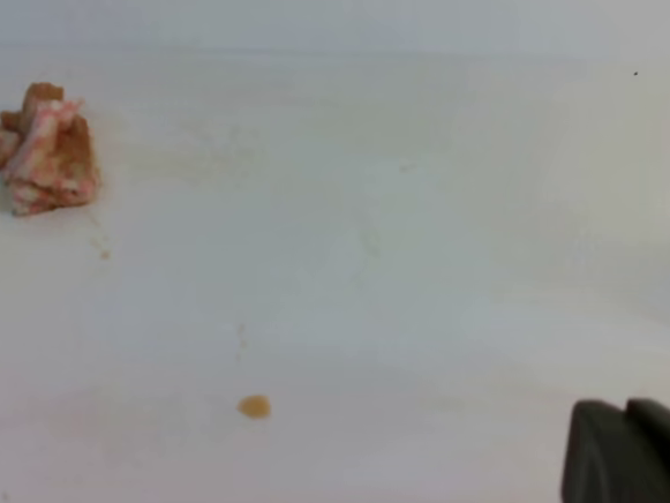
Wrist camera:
Can you tell how far the rag is from the camera?
=> 402 mm
